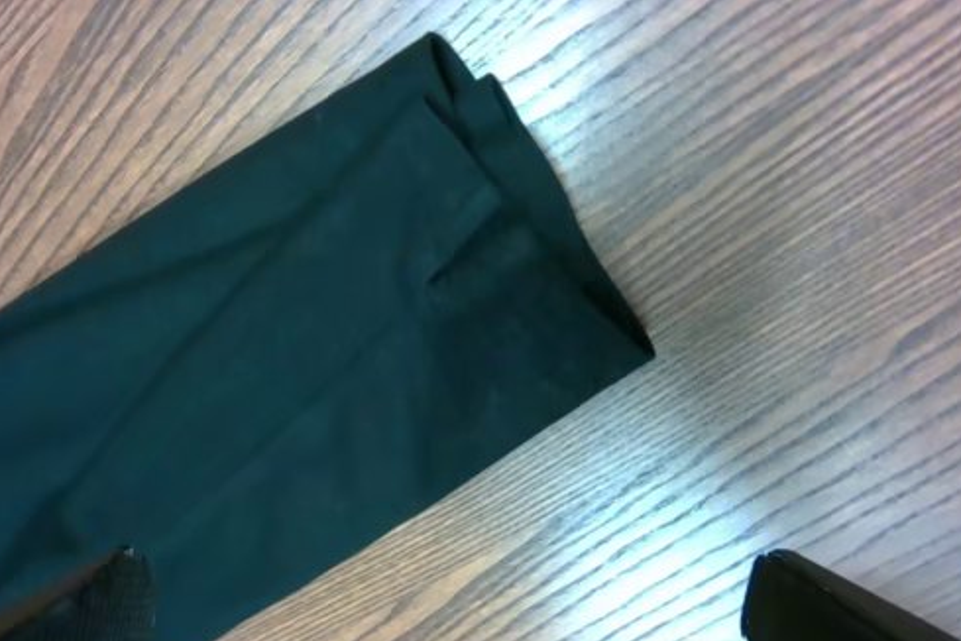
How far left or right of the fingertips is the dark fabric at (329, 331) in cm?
4.9cm left
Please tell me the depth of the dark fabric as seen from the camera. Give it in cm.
Approx. 25.9cm
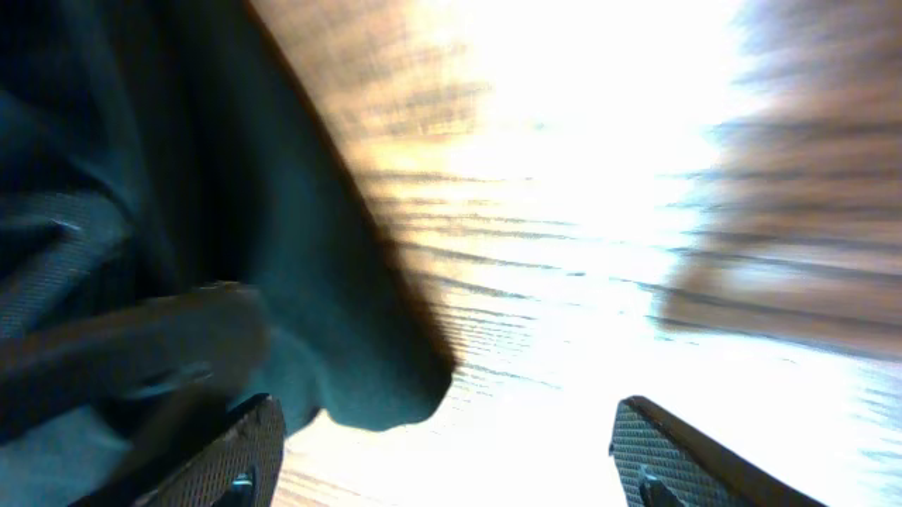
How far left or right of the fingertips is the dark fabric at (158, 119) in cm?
7.2cm left
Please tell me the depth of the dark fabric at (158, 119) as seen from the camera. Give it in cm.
Approx. 11.3cm
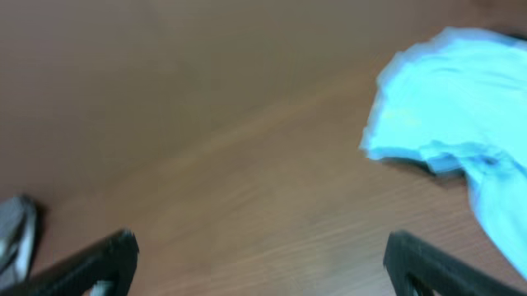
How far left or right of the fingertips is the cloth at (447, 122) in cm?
28.1cm right
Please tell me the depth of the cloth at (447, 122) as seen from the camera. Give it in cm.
Approx. 40.2cm
